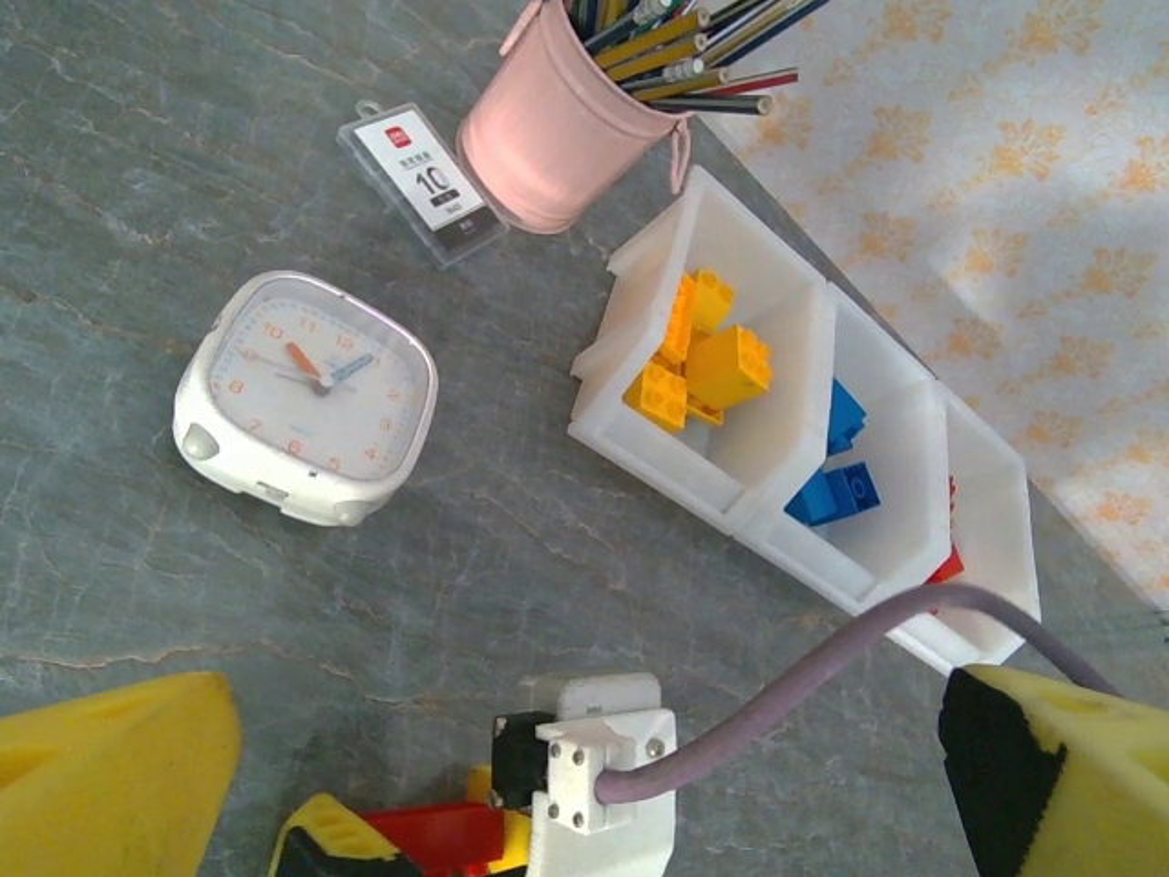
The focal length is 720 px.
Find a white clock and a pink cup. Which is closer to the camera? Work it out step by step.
White clock: at (305, 393), depth: about 28.6 cm
Pink cup: at (554, 132), depth: about 37.6 cm
Depths: 28.6 < 37.6
Closer to the camera: white clock
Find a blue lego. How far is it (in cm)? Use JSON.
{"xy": [846, 415], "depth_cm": 46.7}
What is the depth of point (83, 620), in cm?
24.8
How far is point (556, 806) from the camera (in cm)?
19.0
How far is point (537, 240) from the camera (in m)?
0.44
